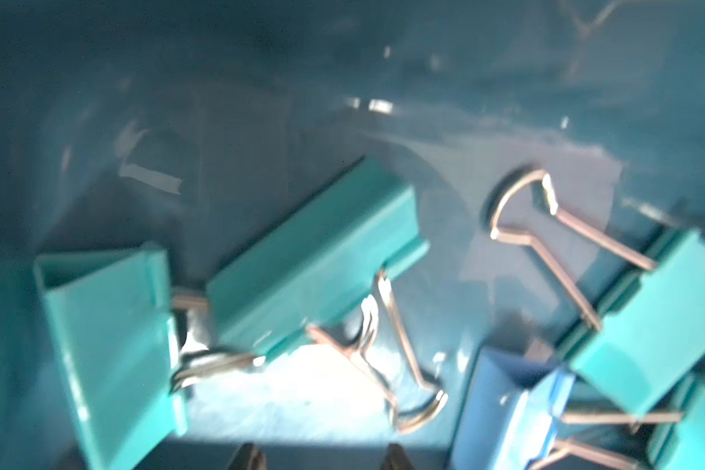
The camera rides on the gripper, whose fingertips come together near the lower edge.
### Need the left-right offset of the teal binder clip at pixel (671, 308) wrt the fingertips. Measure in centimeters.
10.8 cm to the right.

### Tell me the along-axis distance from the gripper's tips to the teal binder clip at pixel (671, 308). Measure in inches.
~1.4 in.

